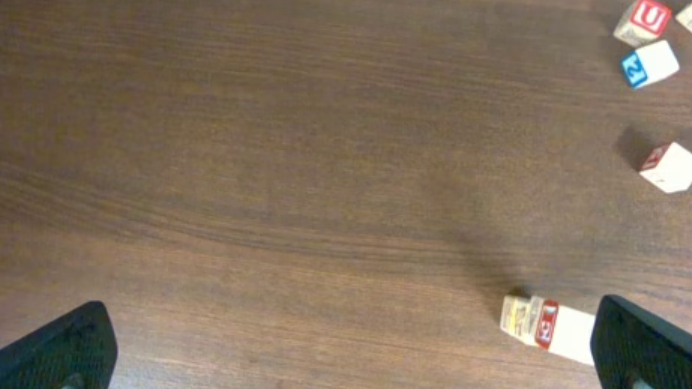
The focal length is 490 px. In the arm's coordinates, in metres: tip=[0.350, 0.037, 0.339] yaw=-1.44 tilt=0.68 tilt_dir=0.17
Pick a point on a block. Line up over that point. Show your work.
Block: pixel (671, 168)
Spot straight below the gripper: (368, 278)
Offset right in the image ~ 0.261 m
Offset up in the image ~ 0.094 m
Image right, in the arm's axes = (cos(yaw), sin(yaw)) = (cos(-1.44), sin(-1.44)) = (0.130, -0.991)
Image up, in the arm's axes = (-sin(yaw), cos(yaw)) = (0.991, 0.130)
Move = offset right * image right + offset up * image up = 0.261 * (0.130, -0.991) + 0.094 * (0.991, 0.130) = (0.127, -0.246) m
Target = tip + move = (0.350, 0.037) + (0.127, -0.246) = (0.477, -0.209) m
Distance to move = sqrt(0.127**2 + (-0.246)**2) = 0.277 m
Lined up to begin with (within 0.02 m)? 0.277 >= 0.02, so no
